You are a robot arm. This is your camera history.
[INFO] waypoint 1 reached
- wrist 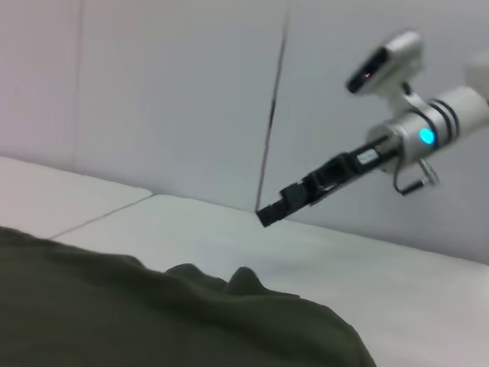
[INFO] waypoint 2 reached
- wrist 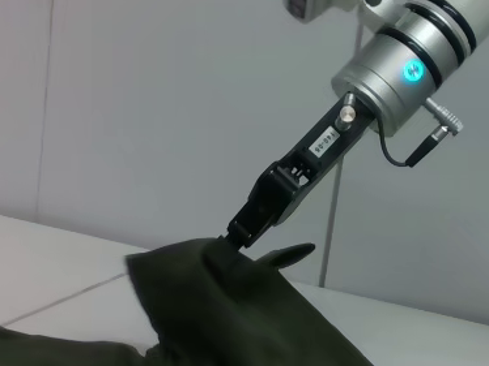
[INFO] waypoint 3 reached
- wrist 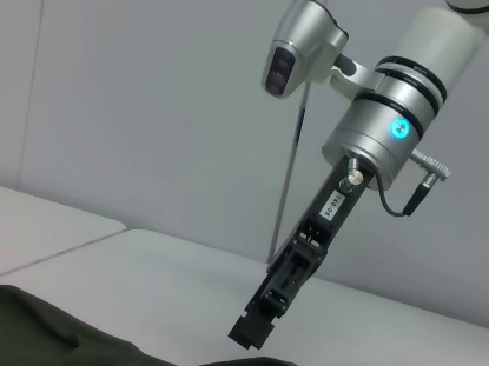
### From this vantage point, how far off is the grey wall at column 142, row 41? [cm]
It's 87.0 cm away.

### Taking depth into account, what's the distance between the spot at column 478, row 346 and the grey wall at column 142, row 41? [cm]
roughly 51.0 cm

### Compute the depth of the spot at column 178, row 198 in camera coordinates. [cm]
The camera is 88.7 cm from the spot at column 178, row 198.

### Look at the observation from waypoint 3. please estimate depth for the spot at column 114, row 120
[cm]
I'd say 89.7 cm.

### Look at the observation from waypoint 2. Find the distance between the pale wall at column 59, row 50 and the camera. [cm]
92.1 cm.

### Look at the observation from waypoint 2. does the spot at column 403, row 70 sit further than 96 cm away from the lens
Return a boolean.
false

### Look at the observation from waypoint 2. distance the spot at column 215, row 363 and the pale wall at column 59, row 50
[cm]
roughly 51.0 cm

